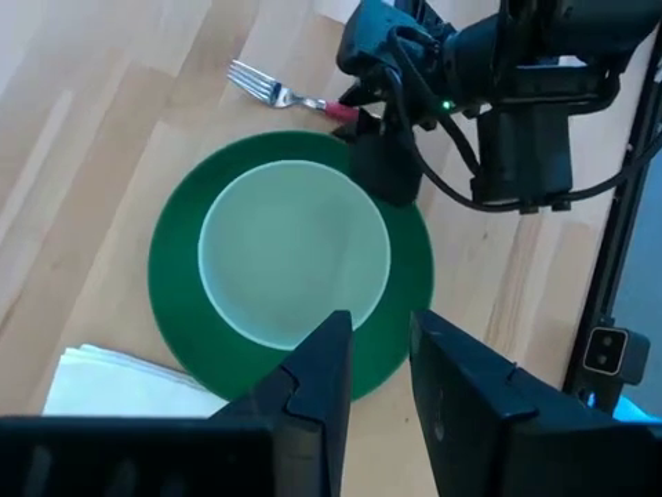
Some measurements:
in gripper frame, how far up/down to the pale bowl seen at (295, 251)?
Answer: 8.7 centimeters down
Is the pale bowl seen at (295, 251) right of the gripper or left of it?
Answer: left
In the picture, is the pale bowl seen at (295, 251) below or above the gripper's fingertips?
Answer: above
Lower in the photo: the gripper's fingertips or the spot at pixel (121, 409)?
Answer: the spot at pixel (121, 409)
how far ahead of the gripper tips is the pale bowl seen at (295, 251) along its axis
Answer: 29.9 centimeters
